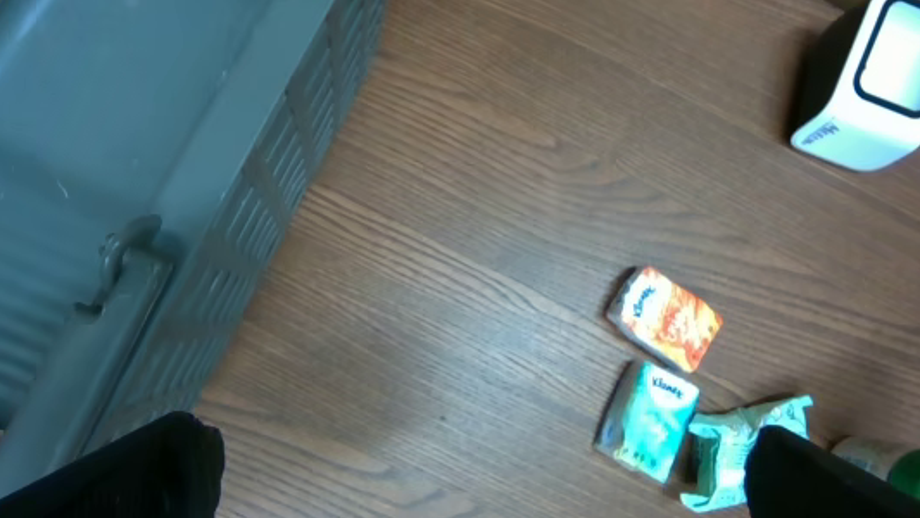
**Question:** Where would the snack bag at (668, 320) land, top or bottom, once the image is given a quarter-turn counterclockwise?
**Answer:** Top

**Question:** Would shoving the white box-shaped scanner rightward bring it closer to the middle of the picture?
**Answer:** No

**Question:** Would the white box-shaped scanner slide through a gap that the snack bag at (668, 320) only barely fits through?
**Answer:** No

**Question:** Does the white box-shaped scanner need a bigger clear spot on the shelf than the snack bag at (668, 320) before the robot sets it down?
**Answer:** Yes

